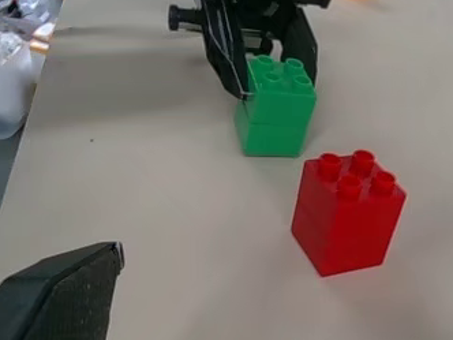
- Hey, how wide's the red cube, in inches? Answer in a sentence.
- The width of the red cube is 1.6 inches.
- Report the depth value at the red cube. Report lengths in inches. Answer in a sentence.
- The red cube is at a depth of 7.8 inches.
